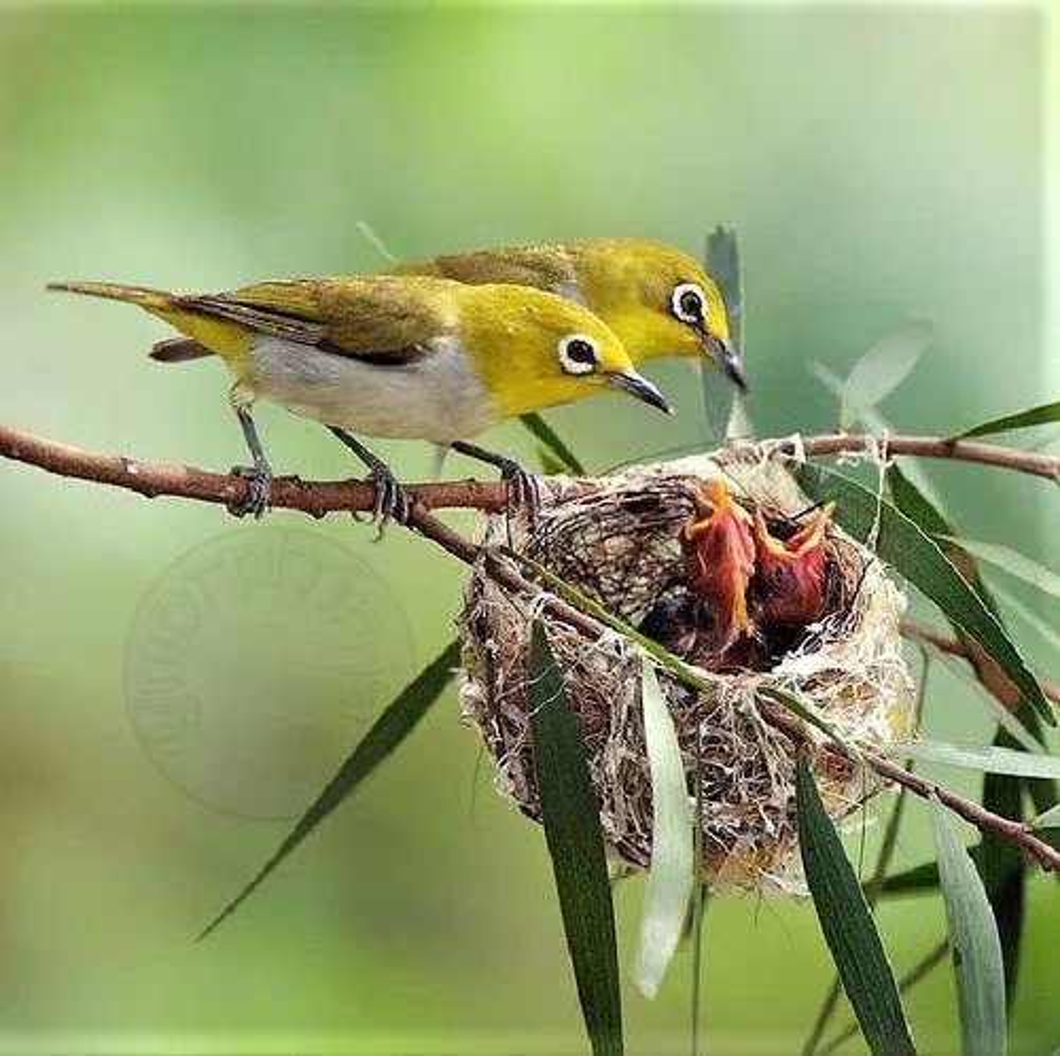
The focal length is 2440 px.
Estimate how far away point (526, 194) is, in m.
0.489
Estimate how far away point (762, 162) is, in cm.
49.4
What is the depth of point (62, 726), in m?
0.473
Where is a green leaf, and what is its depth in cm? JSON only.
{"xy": [662, 840], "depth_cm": 39.5}
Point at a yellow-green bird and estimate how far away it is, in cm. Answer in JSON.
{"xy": [389, 357], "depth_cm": 43.4}
